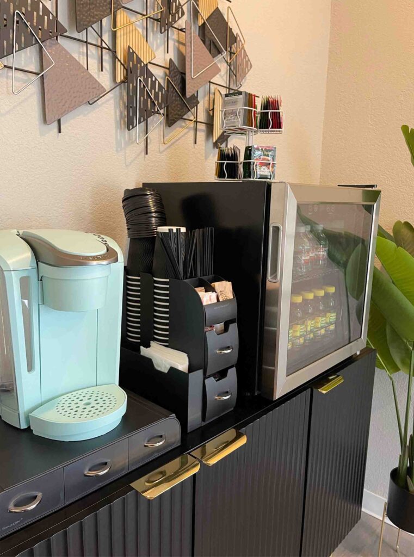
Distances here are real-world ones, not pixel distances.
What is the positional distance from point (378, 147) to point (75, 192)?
152cm

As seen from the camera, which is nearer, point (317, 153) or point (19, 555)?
point (19, 555)

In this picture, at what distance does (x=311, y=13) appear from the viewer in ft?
6.93

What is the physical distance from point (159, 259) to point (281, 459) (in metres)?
0.69

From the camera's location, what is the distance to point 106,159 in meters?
1.37

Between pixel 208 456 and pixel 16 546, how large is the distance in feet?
1.38

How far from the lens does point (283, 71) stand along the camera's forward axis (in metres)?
2.00

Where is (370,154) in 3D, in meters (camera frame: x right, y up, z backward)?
(0.80, 0.61, -2.16)

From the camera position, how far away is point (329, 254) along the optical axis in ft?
4.96

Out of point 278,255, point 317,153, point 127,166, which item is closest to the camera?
point 278,255

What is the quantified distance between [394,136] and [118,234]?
1.43m

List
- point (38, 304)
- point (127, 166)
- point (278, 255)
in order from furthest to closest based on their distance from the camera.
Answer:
point (127, 166) → point (278, 255) → point (38, 304)

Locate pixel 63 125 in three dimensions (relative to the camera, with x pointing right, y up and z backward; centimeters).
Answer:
(-41, 44, -125)

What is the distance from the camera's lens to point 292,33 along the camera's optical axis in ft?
6.61

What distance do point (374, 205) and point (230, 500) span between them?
1.12 metres

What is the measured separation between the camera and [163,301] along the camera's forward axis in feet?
3.80

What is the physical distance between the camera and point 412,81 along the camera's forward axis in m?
1.99

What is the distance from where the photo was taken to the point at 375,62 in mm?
2088

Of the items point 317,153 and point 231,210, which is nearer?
point 231,210

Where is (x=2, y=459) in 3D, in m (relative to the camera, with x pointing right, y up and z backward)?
(-0.38, -0.34, -0.81)

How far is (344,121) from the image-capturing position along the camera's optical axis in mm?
2230

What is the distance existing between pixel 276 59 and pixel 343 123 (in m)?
0.51
